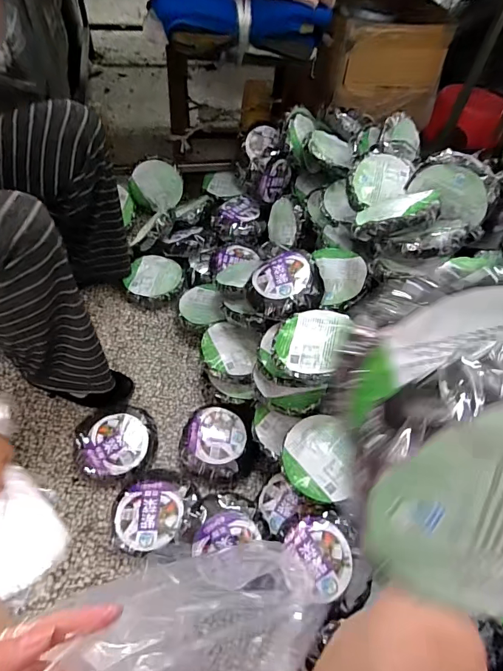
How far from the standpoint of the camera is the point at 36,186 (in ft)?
2.522

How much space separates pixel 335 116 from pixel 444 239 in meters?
0.609

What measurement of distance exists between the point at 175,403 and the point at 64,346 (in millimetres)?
273

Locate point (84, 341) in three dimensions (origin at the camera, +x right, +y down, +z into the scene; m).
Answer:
(-0.301, 0.010, 0.730)

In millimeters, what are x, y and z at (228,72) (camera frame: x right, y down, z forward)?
(-107, -1236, 1899)

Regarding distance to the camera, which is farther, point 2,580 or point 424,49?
point 424,49

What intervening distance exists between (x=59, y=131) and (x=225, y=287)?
0.433m

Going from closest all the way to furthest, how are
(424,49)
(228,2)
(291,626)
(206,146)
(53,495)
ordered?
(291,626), (53,495), (228,2), (424,49), (206,146)

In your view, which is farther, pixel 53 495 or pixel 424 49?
pixel 424 49

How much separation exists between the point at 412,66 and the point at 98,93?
1.250m

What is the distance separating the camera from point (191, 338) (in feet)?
3.327

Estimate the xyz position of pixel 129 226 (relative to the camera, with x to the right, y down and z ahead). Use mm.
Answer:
(-368, -328, 1218)

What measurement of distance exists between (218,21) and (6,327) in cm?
86.3

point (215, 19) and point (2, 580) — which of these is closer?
point (2, 580)

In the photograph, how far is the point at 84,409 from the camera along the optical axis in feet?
2.877

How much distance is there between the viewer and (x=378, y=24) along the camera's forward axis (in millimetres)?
1141

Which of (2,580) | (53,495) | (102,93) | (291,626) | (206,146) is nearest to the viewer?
(291,626)

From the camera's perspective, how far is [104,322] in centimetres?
102.7

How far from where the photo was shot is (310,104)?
1.311 metres

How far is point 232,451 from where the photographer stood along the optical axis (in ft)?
2.653

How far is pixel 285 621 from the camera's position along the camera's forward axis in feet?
1.143

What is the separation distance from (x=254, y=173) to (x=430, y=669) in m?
1.055

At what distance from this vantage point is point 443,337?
0.676 feet
